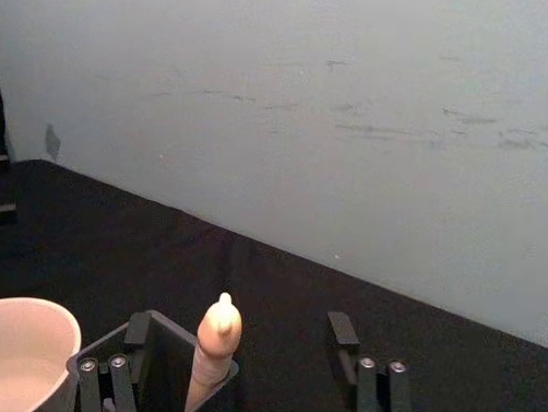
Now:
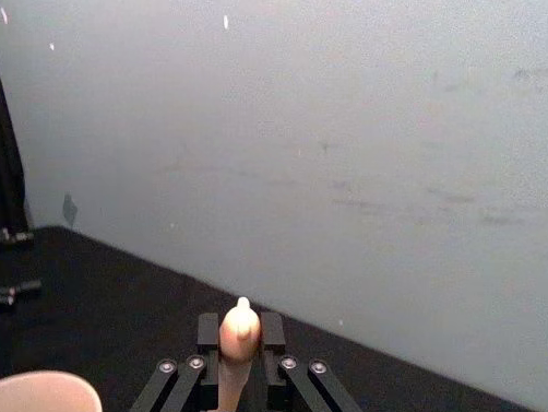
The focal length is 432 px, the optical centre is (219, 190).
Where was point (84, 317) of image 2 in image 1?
[67, 248]
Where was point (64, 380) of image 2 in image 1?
[42, 308]
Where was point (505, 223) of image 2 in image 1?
[527, 146]
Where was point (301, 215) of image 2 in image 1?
[300, 142]
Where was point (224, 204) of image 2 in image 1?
[216, 132]
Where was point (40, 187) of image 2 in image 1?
[21, 118]
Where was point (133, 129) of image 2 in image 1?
[118, 50]
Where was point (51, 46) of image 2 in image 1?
out of view
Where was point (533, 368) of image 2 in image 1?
[537, 301]
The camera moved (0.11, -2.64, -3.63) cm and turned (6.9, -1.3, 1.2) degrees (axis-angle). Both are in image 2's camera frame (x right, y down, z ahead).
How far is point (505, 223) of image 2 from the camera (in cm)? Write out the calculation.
In image 1: (527, 146)
Lens distortion: small
Without the rotation = (527, 146) rotated by (-6.9, 1.3, -1.2) degrees = (540, 191)
Parallax in x = 540 - 505 = 35 px
Pixels from centre = 540 - 219 = 321 px
Depth = (focal length * move right - pixels from centre * move ahead) / parallax = (432 * 0.11 - 321 * (-3.63)) / 35 = (47.52 - (-1165.23)) / 35 = 1212.75 / 35 = 34.6 cm
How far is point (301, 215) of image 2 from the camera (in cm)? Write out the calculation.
In image 1: (300, 142)
Lens distortion: small
Without the rotation = (300, 142) rotated by (-6.9, 1.3, -1.2) degrees = (309, 192)
Parallax in y = 192 - 215 = -23 px
Pixels from centre = 192 - 190 = 2 px
Depth = (focal length * move down - pixels from centre * move ahead) / parallax = (432 * (-2.64) - 2 * (-3.63)) / (-23) = (-1140.48 - (-7.26)) / (-23) = -1133.22 / (-23) = 49.3 cm
